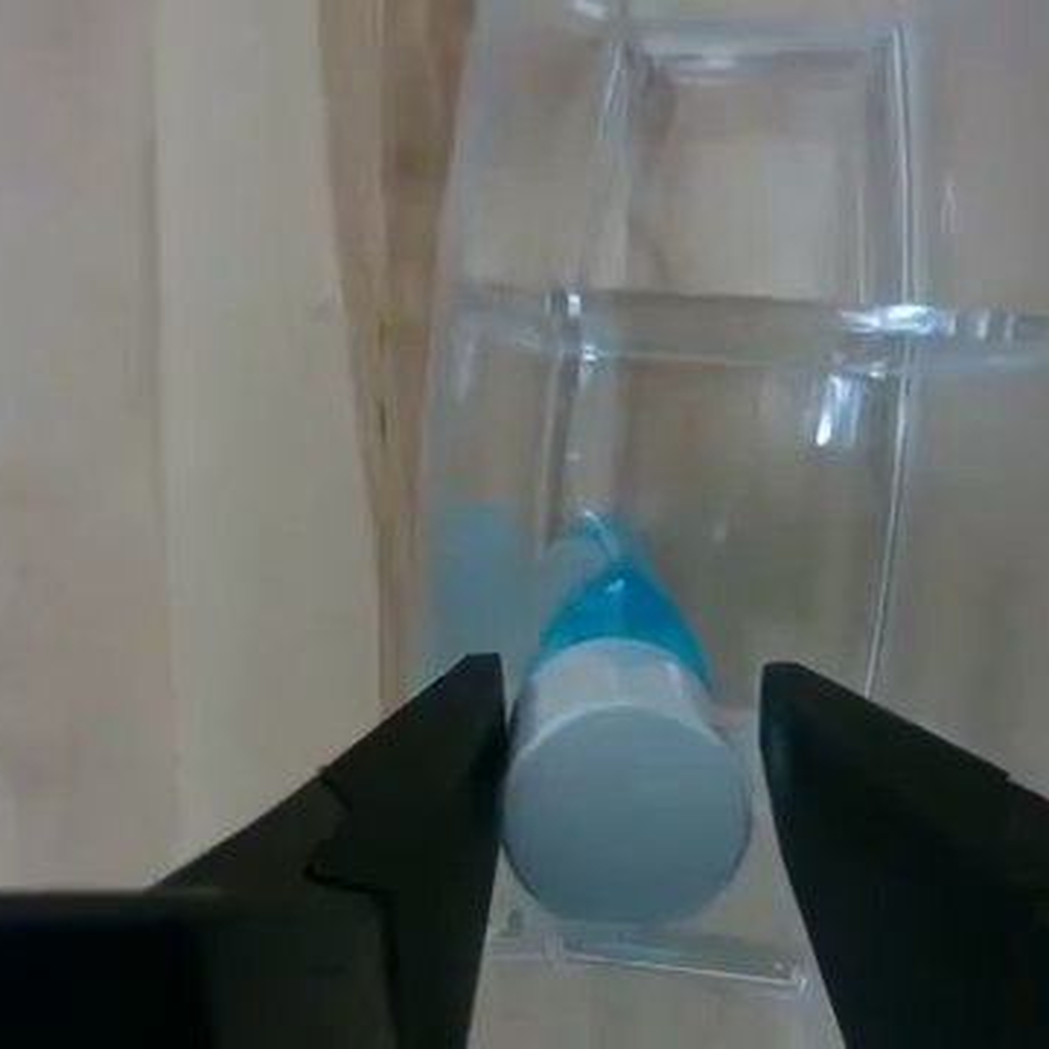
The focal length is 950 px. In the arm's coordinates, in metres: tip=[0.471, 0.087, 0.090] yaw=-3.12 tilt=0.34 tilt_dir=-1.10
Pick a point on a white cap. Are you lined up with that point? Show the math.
White cap: pixel (610, 741)
Going straight down, the gripper lands at: (634, 699)
Offset right in the picture ≈ 0.000 m
Offset up in the picture ≈ 0.003 m
Picture right, in the arm's axes = (cos(yaw), sin(yaw)) = (cos(-3.12), sin(-3.12)) = (-1.000, -0.022)
Picture up, in the arm's axes = (-sin(yaw), cos(yaw)) = (0.022, -1.000)
Move = offset right × picture right + offset up × picture up = 0.000 × (-1.000, -0.022) + 0.003 × (0.022, -1.000) = (0.000, -0.003) m
New position = tip + move = (0.471, 0.087) + (0.000, -0.003) = (0.471, 0.084) m
Length of the move = √(0.000² + (-0.003)²) = 0.003 m
Lined up (within 0.02 m)? 0.003 < 0.02, so yes
